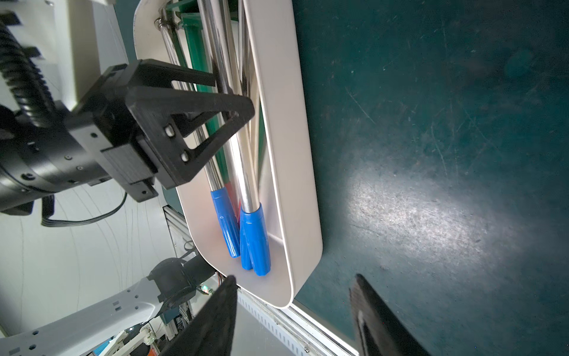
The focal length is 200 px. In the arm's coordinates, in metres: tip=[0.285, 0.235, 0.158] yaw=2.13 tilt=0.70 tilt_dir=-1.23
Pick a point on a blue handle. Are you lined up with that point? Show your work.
Blue handle: pixel (222, 203)
Where the gripper would land if lowered vertically: (383, 189)
Error right in the picture ≈ -0.221 m
Error up in the picture ≈ -0.066 m
Picture right, in the arm's axes = (cos(yaw), sin(yaw)) = (cos(2.13), sin(2.13)) = (-0.531, 0.848)
Picture up, in the arm's axes = (-sin(yaw), cos(yaw)) = (-0.848, -0.531)
Move = error right × picture right + error up × picture up = -0.221 × (-0.531, 0.848) + (-0.066) × (-0.848, -0.531) = (0.173, -0.152) m
New position = tip + move = (0.285, 0.235) + (0.173, -0.152) = (0.458, 0.083) m
Length of the move = √(0.173² + (-0.152)²) = 0.230 m
Lined up (within 0.02 m)? 0.230 ≥ 0.02, so no
